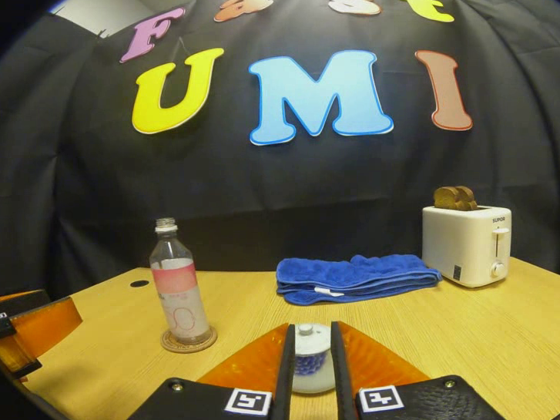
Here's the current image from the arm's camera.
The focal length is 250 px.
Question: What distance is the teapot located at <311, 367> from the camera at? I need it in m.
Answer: Roughly 0.181 metres.

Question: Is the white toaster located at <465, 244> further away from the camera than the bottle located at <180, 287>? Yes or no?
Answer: yes

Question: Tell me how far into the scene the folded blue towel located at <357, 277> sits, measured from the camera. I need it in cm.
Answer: 47.5 centimetres.

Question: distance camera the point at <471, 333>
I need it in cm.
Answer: Depth: 21.7 centimetres.

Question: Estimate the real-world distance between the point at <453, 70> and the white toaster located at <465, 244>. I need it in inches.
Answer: Roughly 27.5 inches.

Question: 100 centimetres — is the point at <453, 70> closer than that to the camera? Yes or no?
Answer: yes

